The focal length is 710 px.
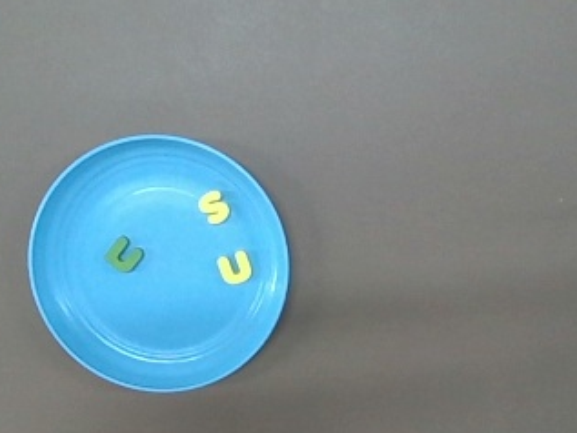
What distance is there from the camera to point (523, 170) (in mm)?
549

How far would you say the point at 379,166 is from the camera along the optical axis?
54.8cm

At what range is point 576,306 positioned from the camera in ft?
1.839

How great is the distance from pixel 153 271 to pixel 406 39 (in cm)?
25.9

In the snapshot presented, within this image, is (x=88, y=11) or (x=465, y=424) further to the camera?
(x=465, y=424)

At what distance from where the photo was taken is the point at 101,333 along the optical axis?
21.61 inches

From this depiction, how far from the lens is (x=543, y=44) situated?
54.0cm

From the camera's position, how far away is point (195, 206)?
1.784ft

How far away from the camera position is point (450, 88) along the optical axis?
543 mm

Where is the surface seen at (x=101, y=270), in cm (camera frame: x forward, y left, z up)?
(54.7, 14.7, -4.2)

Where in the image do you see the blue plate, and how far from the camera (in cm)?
[91, 326], 54.8 cm

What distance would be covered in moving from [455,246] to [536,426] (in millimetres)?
167

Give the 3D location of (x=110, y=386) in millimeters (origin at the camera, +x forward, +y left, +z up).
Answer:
(565, 147, -140)

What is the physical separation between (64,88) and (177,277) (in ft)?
0.544

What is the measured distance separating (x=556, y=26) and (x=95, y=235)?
14.87 inches

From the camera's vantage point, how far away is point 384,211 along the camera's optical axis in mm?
552
